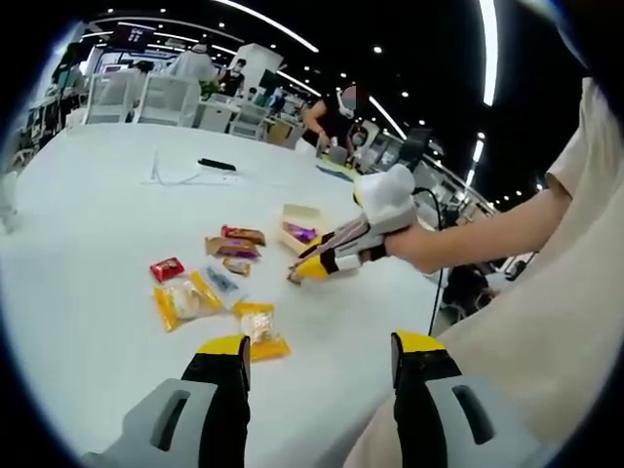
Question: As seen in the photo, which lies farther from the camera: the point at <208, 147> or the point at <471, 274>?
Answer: point at <471, 274>

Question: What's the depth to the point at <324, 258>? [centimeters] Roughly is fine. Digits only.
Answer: 28

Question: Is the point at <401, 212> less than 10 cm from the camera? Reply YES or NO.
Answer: NO

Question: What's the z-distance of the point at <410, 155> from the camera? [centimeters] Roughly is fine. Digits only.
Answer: 187

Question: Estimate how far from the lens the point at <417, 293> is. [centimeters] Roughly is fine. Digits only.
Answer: 50

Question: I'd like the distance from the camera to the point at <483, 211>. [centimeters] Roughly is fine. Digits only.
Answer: 410

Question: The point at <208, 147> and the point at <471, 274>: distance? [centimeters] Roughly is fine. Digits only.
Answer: 305

